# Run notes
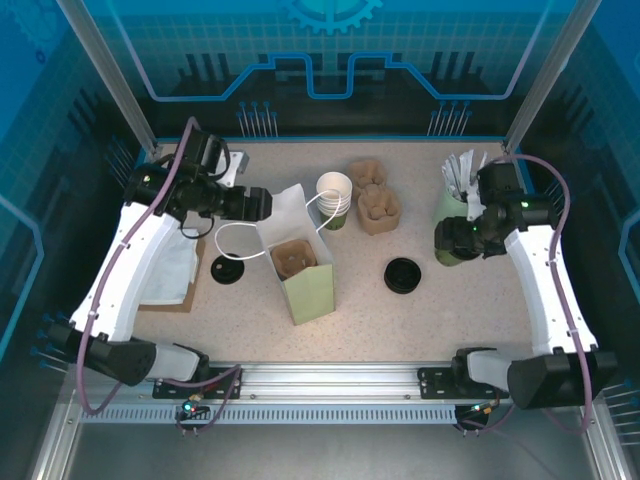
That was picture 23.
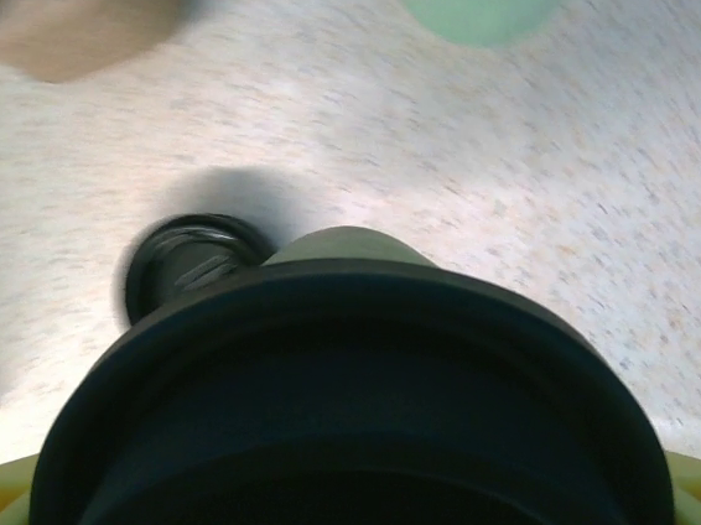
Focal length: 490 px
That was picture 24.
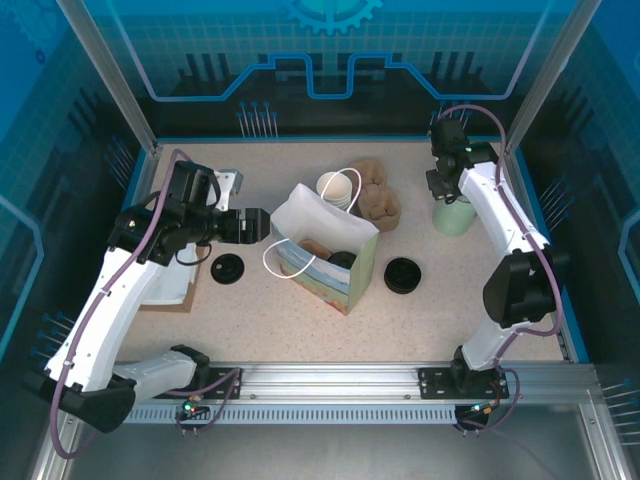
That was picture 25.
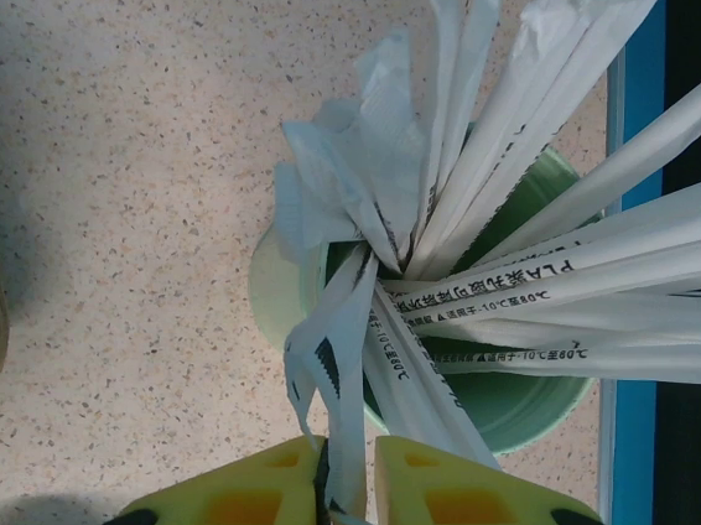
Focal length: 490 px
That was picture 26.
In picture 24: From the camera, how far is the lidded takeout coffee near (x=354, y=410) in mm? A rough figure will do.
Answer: about 50 millimetres
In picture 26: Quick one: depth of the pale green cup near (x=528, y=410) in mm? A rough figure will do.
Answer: about 163 millimetres
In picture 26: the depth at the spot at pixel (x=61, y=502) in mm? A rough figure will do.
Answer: about 243 millimetres
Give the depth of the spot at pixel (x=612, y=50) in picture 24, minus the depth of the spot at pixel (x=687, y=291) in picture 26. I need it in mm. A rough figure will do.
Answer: 138 millimetres
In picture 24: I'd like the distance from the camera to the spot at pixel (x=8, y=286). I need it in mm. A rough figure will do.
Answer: about 318 millimetres
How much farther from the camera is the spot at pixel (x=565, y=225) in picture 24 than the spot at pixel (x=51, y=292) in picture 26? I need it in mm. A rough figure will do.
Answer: 39 millimetres
